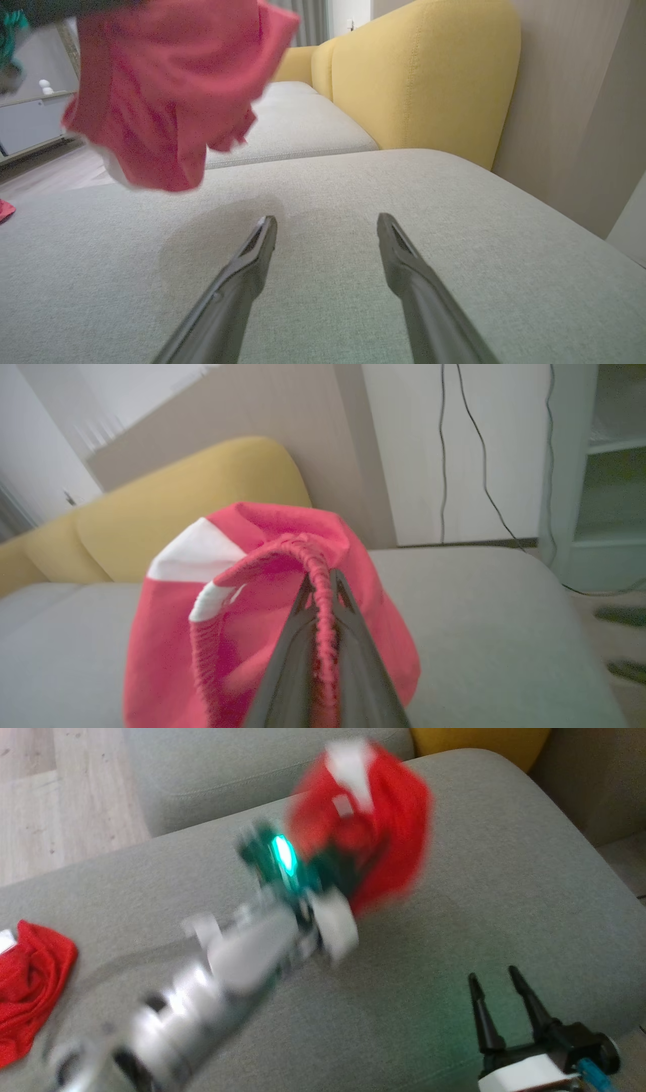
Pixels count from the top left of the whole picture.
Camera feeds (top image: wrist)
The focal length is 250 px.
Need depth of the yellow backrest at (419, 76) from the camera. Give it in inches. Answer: 22.8 in.
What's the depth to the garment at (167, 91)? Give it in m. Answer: 0.181 m.
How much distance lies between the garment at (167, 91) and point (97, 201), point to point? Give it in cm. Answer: 32.1 cm.
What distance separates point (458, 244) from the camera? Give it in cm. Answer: 25.6 cm.
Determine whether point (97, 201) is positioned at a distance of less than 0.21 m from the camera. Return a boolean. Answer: False
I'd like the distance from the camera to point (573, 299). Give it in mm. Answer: 199 mm.
